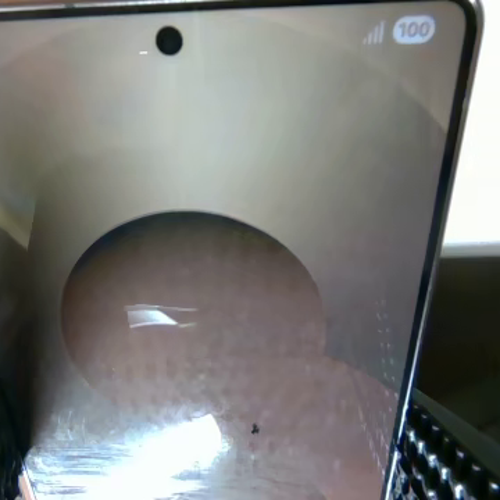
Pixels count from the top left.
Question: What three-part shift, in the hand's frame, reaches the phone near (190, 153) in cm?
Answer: 0.3 cm to the left, 5.5 cm up, 0.2 cm back

